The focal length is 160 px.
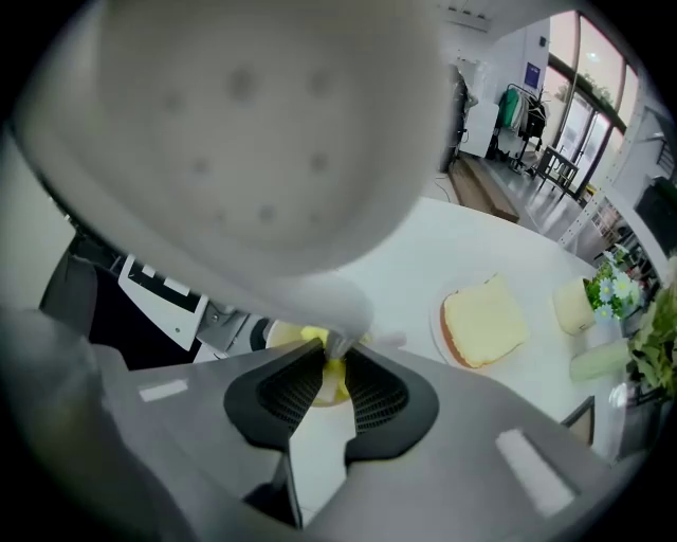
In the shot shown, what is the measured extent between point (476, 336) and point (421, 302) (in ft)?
0.284

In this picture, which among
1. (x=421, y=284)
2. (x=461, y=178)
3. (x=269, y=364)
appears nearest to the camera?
(x=269, y=364)

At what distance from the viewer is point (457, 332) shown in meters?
0.154

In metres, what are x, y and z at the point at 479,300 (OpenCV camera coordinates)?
(0.190, 0.046, 0.170)

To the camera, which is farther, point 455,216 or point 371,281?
point 455,216

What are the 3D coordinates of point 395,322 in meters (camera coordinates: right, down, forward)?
(0.077, 0.076, 0.202)

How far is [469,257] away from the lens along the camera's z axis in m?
0.247

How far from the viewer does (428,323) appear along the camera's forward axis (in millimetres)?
193

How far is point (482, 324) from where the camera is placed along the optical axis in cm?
15.2

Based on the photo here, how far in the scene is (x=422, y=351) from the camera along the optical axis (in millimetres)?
173

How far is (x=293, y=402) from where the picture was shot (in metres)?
0.071

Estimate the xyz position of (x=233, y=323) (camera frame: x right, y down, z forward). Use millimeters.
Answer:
(-84, 46, 110)

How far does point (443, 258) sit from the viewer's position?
0.825 feet

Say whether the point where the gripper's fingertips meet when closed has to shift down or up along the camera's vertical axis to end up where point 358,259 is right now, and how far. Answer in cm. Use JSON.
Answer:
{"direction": "up", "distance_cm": 6.3}

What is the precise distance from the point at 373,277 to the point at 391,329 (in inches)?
3.25

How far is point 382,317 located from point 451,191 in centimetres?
219.4

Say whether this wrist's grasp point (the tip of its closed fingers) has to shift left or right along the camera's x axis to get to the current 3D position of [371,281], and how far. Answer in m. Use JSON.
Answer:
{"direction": "right", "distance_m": 0.059}

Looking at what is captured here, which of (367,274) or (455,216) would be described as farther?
(455,216)

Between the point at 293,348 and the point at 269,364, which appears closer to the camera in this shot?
the point at 269,364

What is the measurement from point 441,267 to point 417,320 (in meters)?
0.107

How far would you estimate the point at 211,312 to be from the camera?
0.097m

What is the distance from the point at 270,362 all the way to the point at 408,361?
0.225 feet

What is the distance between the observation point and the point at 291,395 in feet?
0.228

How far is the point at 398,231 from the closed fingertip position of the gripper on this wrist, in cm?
25.9

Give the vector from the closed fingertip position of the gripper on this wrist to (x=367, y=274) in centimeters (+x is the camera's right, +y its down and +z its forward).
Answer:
(5.3, -3.9, 14.1)

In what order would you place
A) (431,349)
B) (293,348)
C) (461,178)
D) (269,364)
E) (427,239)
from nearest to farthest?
(269,364), (293,348), (431,349), (427,239), (461,178)
